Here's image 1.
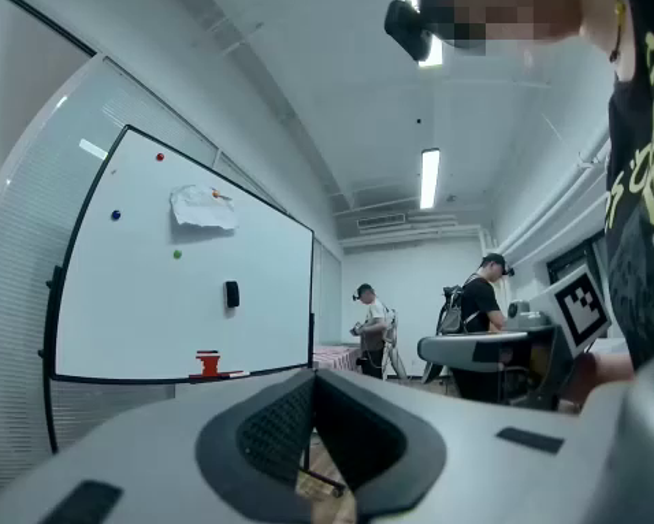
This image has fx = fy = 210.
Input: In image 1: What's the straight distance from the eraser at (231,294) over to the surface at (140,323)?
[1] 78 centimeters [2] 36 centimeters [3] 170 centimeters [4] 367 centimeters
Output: [2] 36 centimeters
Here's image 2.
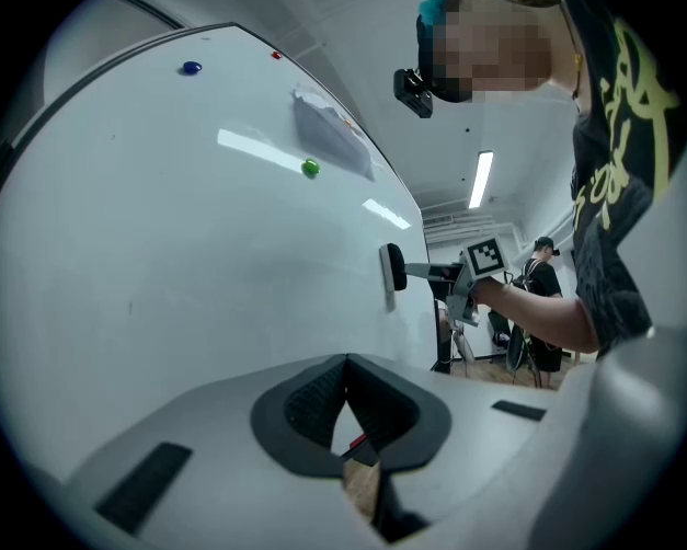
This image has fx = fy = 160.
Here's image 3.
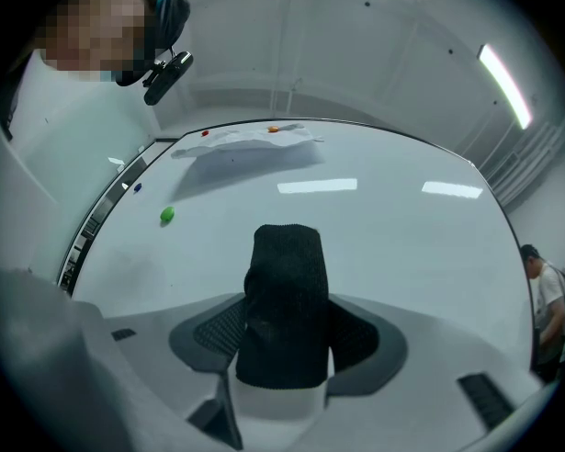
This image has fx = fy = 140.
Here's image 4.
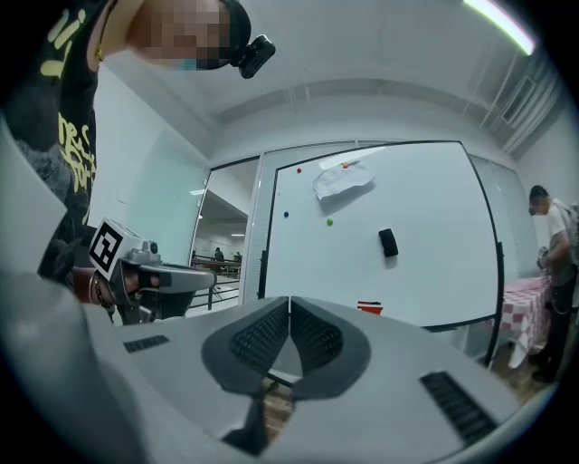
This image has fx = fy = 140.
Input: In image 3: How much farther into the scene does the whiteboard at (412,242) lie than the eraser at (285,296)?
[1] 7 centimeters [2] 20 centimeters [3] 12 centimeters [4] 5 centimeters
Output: [4] 5 centimeters
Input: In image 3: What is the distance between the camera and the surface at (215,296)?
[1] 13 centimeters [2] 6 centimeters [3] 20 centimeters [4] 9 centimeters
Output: [1] 13 centimeters
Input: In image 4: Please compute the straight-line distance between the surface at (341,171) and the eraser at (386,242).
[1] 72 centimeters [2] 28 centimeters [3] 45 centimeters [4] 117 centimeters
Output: [3] 45 centimeters
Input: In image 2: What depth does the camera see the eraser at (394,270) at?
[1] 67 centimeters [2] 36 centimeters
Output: [2] 36 centimeters
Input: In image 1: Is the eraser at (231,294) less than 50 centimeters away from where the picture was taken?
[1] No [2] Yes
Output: [1] No
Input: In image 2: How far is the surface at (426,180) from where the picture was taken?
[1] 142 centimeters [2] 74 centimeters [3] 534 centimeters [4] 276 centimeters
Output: [4] 276 centimeters
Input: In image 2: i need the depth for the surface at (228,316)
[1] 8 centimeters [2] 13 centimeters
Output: [2] 13 centimeters
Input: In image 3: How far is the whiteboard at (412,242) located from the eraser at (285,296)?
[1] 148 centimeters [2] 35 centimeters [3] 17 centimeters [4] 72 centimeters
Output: [3] 17 centimeters
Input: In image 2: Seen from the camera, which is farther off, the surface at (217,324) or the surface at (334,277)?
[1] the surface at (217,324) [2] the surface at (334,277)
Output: [2] the surface at (334,277)
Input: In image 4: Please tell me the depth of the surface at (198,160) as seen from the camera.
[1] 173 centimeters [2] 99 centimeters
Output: [1] 173 centimeters
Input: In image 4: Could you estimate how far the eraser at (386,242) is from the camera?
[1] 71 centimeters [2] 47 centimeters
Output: [2] 47 centimeters
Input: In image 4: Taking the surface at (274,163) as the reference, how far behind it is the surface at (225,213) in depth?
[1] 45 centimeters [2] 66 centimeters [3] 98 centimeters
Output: [3] 98 centimeters
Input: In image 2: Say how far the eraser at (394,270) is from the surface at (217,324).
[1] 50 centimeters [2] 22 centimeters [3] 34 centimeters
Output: [3] 34 centimeters
